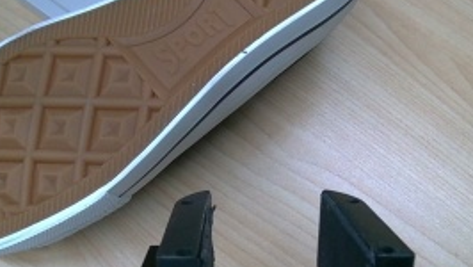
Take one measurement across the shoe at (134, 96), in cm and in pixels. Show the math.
True span: about 7.9 cm
Endpoints: (90, 7), (167, 162)
Span in pixels = sqrt((167 - 90)^2 + (162 - 7)^2) = 173 px
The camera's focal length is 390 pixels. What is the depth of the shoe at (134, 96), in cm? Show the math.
Depth = focal length * true span / span in pixels = 390 * 7.9 / 173 = 17.8 cm
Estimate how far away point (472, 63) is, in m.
0.239
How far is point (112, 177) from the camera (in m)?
0.160
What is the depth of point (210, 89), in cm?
16.2
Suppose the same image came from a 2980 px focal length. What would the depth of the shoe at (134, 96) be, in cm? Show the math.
Depth = focal length * true span / span in pixels = 2980 * 7.9 / 173 = 136.1 cm
